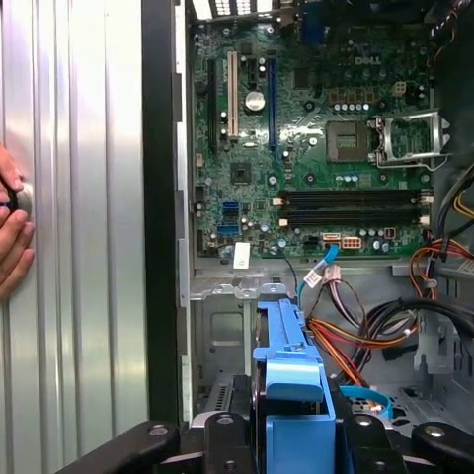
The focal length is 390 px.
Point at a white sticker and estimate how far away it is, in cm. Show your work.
Pixel: (242, 247)
Opposite edges: (241, 242), (241, 269)
Span in pixels = 269 - 242 = 27 px
True span ≈ 2.4 cm
Depth = focal length · true span / span in pixels = 390 · 2.4 / 27 = 34.7 cm
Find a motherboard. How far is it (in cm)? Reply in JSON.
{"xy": [290, 182], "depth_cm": 40.0}
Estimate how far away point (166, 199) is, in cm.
24.8
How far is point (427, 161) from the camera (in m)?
0.386
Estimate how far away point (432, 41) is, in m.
0.394
